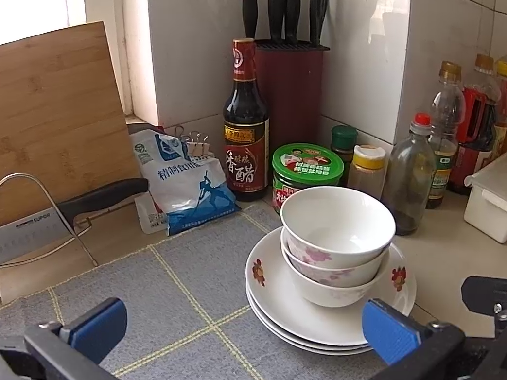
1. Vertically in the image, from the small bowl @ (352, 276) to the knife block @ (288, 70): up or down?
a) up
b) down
a
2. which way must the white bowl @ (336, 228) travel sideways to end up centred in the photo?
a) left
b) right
a
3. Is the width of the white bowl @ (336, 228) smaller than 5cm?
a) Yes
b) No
b
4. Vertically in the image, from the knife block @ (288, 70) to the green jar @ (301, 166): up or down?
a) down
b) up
a
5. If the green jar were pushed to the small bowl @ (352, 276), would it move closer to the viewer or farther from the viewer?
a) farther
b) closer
b
